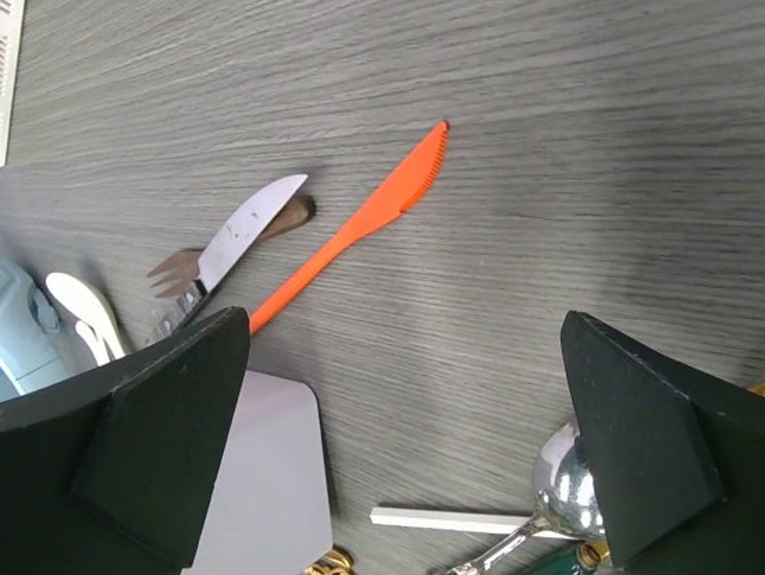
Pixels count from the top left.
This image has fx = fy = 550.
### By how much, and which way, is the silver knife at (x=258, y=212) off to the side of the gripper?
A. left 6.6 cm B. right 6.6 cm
A

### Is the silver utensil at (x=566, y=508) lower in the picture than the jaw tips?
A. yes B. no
A

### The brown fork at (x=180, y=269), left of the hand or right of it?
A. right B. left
B

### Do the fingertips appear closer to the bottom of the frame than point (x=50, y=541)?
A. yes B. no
B

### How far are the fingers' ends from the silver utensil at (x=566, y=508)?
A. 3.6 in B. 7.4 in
A

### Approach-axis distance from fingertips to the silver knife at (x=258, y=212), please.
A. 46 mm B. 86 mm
B

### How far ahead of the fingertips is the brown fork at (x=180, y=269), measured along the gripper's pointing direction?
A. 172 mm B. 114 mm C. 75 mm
B

